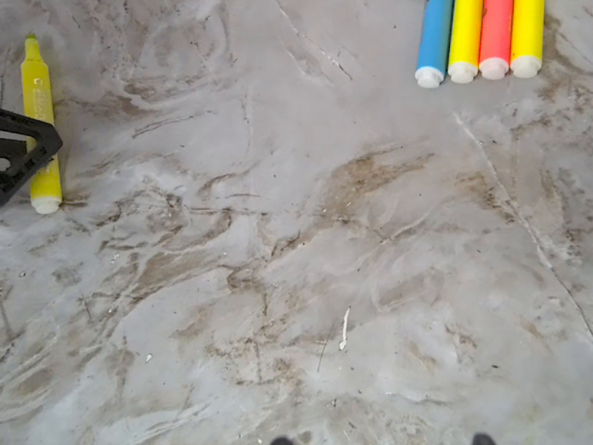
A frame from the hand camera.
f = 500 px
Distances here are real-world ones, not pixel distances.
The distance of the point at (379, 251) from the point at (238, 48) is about 6in.
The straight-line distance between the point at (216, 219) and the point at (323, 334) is 3in.
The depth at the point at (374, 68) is 11in.
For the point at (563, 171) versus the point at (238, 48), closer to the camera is the point at (563, 171).
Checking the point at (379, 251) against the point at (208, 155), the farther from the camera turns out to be the point at (208, 155).
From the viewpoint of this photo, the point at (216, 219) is 12in away.
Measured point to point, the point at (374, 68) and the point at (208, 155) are 4in apart.
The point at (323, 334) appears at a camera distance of 10in.
